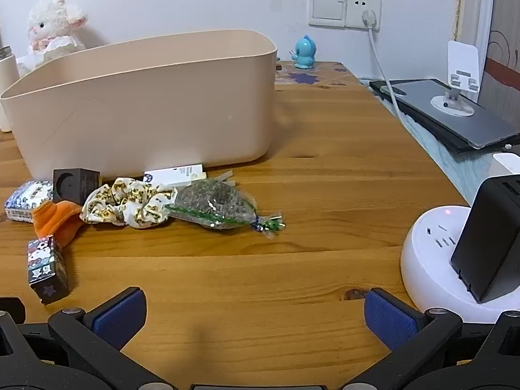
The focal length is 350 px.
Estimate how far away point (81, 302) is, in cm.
21.4
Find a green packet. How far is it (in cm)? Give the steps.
Location: (211, 204)
Edge pixels: (178, 193), (284, 224)
Apparent span = sqrt((284 - 178)^2 + (224 - 193)^2) = 110 px
Real span ≈ 8.9 cm
Distance = focal length * real span / apparent span = 350 * 8.9 / 110 = 28.3 cm
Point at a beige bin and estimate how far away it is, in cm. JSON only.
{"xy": [134, 107], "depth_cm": 28.0}
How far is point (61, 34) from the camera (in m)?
0.563
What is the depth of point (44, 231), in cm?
23.7
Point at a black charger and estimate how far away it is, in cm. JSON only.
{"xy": [510, 222], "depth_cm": 13.8}
